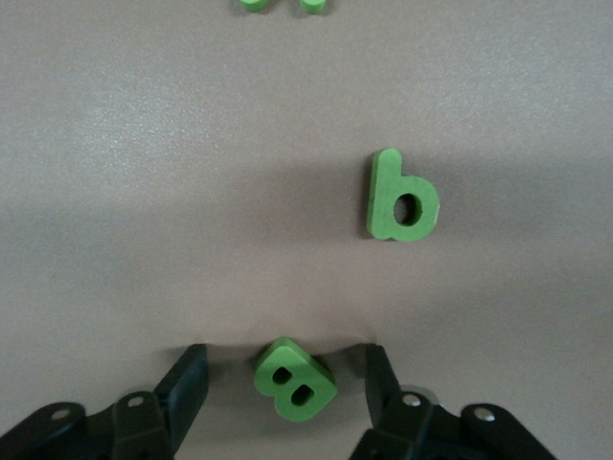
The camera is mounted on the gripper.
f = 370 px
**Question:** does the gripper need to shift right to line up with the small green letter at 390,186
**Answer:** yep

